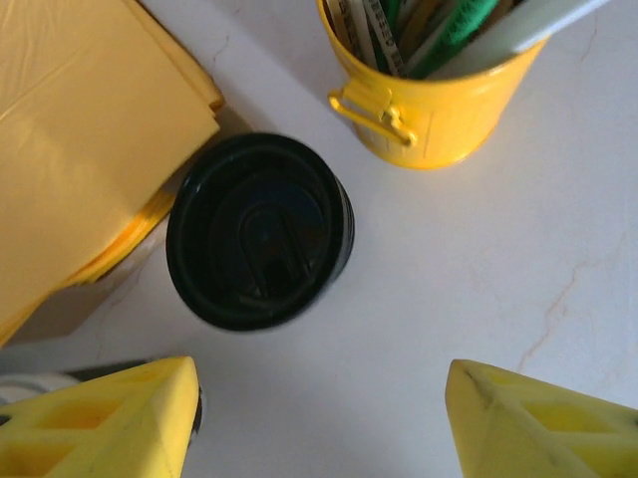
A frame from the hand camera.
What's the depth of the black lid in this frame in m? 0.190
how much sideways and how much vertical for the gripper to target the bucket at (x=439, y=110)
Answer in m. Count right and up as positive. [+0.045, +0.049]
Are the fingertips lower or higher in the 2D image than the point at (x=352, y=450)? higher
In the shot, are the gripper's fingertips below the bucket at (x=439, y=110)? yes
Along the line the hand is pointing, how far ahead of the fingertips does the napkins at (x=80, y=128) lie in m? 0.171
